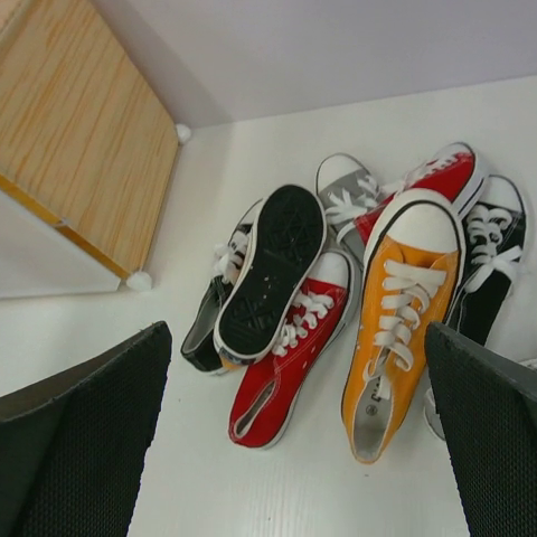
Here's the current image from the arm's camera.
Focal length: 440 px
> To centre the orange shoe at column 416, row 245, which direction would be productive to pan, left or right?
right
> To shift a zoomed-in viewing window from the black shoe at column 286, row 243 over to the orange shoe at column 416, row 245, would the window move right or left?
right
> Sliding a ruler held flat across the picture from its bottom edge upward, which of the red shoe at column 321, row 310 or the grey sneaker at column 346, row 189 does the ruler reach first?
the red shoe
> If the photo is cropped starting at the lower edge, would the grey sneaker be removed before the red shoe at column 321, row 310?
no
